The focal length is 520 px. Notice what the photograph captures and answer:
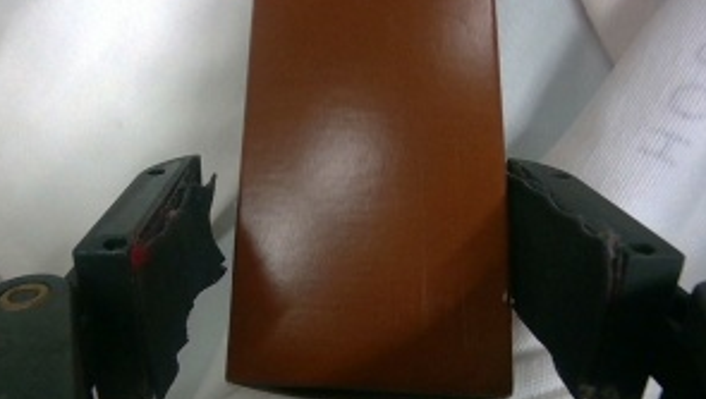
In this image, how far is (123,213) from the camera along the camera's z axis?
7.7 cm

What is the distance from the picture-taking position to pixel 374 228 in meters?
0.083

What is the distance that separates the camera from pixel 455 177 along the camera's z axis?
8.5cm

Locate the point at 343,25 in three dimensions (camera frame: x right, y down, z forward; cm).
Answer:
(-0.2, -3.1, 9.0)

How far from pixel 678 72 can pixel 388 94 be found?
8.0cm

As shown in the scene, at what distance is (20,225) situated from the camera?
155 millimetres

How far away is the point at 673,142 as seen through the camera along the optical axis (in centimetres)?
12.4

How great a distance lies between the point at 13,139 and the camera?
0.153m

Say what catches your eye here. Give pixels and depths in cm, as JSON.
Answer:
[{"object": "brown box", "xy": [372, 132], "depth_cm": 8.6}]

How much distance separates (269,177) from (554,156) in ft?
0.285

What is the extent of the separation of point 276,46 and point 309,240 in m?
0.034

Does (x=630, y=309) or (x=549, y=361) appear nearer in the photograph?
(x=630, y=309)

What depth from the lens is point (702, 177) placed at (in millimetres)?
127

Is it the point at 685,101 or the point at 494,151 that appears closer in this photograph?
the point at 494,151

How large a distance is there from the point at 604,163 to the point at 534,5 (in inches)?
2.64

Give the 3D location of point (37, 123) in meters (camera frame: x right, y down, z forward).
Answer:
(-0.100, -0.024, 0.154)

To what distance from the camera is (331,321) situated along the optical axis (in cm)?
7.9
